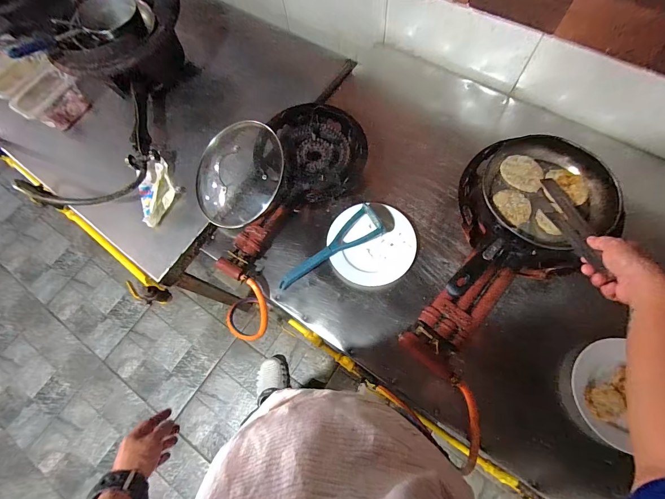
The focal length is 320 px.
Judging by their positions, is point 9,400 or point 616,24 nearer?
point 616,24

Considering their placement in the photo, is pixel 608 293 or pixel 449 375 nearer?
pixel 608 293

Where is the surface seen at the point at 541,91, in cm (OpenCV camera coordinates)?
(56.1, -42.3, 85.9)

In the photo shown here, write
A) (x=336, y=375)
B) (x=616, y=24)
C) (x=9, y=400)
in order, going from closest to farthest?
(x=616, y=24), (x=336, y=375), (x=9, y=400)

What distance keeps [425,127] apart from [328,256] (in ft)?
1.543

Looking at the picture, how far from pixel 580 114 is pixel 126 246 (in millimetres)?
1259

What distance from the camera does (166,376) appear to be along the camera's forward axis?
4.158 feet

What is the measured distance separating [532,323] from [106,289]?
62.71 inches

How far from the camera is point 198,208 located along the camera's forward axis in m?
0.819

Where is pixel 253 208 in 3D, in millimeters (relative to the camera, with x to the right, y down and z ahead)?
(-183, -95, 743)

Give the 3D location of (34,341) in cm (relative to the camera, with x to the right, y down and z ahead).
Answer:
(-126.1, 39.0, 135.4)

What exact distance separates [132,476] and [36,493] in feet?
4.312

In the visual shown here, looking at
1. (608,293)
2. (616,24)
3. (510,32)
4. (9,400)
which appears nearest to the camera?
(608,293)

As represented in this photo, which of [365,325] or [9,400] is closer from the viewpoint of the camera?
[365,325]

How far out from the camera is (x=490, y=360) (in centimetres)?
70.1

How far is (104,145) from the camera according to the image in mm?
1031

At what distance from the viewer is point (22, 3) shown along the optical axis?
1077 mm

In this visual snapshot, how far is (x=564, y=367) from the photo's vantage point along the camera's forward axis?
63.1 centimetres

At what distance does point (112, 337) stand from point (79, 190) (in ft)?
2.237

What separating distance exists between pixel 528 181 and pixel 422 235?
0.794 feet

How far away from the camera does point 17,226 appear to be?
1.581 metres

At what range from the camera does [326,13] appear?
1.100 metres

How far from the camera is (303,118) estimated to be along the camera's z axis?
810 millimetres
